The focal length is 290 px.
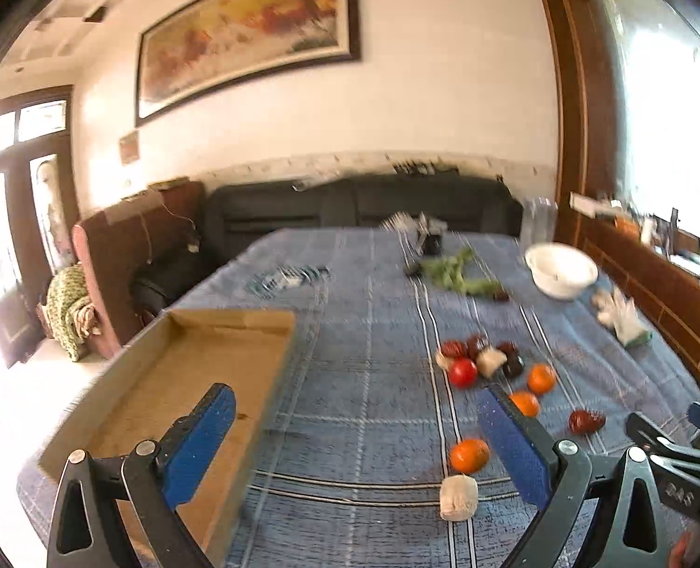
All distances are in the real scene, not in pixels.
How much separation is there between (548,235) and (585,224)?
70.0 cm

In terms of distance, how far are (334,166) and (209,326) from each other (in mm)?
1426

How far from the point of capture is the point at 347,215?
1.410 metres

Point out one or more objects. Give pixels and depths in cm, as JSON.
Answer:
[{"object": "dark sofa", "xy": [358, 202], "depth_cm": 139.7}, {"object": "white bowl", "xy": [562, 270], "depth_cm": 45.2}, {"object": "blue checked tablecloth", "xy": [367, 342], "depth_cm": 34.3}, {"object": "red tomato", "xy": [463, 372], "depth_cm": 25.8}, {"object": "cardboard tray", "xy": [171, 389], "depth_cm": 25.9}, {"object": "dark red-brown fruit", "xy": [585, 421], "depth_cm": 17.6}]

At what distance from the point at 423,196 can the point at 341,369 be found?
1228 millimetres

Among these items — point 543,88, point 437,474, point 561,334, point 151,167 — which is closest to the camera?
point 437,474

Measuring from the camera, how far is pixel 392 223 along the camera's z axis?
1164mm

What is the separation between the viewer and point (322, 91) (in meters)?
1.413

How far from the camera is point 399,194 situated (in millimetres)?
1366

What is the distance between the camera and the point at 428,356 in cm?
31.5

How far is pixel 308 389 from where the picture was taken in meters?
0.276

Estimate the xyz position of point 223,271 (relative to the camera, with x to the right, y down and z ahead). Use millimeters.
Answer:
(-264, -29, 561)

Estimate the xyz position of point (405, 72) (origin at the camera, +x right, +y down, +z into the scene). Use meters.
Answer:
(0.303, -1.206, 1.282)

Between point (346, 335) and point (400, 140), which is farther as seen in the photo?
point (400, 140)

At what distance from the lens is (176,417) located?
223 millimetres

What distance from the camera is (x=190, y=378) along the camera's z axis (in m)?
0.277

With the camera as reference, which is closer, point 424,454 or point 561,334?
point 424,454

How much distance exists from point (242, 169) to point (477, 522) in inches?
77.53
